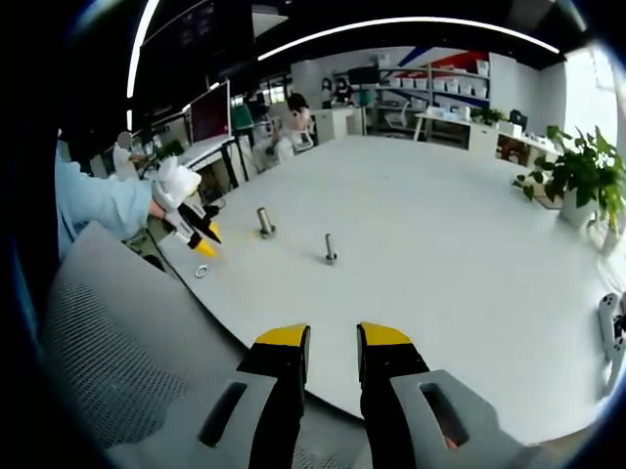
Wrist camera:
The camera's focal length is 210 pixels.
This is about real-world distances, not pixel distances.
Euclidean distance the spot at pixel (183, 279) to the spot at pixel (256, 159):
263 cm
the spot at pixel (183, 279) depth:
36 cm
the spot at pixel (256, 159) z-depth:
264 cm
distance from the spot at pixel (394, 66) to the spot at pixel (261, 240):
589 cm
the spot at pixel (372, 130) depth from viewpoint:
450 cm
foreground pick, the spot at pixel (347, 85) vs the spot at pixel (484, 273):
The spot at pixel (484, 273)
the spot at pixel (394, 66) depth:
388 cm
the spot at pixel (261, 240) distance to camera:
44 cm
